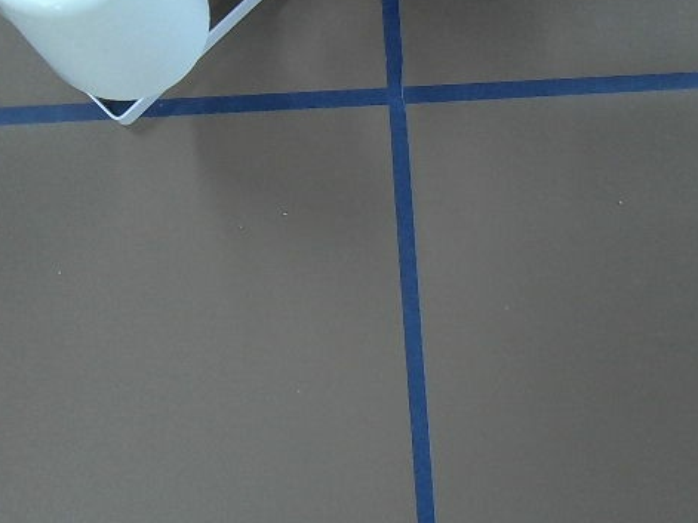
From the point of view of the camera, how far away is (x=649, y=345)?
1.324 feet

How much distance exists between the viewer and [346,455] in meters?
0.40

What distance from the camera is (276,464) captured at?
15.85 inches

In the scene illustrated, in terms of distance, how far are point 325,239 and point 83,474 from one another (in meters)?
0.19

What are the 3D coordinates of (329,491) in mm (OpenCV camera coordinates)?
(-11, 133, 402)

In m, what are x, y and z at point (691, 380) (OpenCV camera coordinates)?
(0.205, 0.071, 0.403)

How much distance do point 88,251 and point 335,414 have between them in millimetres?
171

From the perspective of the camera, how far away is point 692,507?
0.40 metres

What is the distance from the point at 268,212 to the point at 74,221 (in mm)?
111

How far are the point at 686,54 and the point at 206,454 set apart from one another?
1.219 ft

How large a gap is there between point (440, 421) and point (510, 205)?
13.4 centimetres

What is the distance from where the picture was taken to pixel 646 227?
0.41 meters

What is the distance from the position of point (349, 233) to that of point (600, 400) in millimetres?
179

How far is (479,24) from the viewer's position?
0.41 meters

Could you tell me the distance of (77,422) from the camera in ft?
1.32

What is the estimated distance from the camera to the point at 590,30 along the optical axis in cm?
40.7

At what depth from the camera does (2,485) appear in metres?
0.40

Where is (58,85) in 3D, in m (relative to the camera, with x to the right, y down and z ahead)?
(-0.168, -0.102, 0.406)
